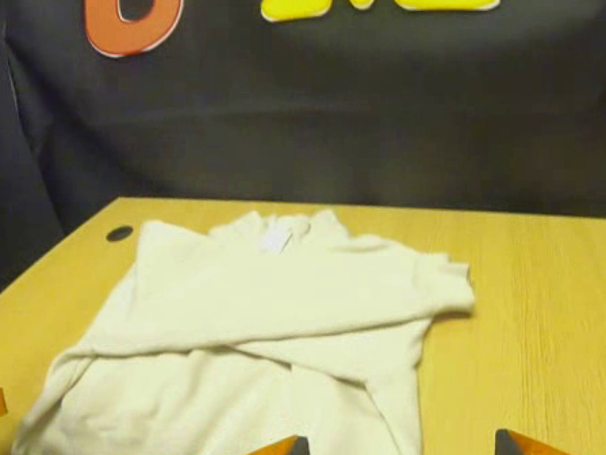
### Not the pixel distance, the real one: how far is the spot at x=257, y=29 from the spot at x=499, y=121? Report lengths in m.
0.423 metres

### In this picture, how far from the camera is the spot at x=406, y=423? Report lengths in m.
0.329 metres

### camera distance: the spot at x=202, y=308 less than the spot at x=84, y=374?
nope

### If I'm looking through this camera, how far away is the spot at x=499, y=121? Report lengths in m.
0.573 metres

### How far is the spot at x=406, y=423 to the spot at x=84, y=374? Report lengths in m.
0.363 metres

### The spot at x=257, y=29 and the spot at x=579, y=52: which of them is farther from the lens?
the spot at x=257, y=29

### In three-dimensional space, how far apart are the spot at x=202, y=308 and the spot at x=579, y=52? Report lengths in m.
0.639 metres

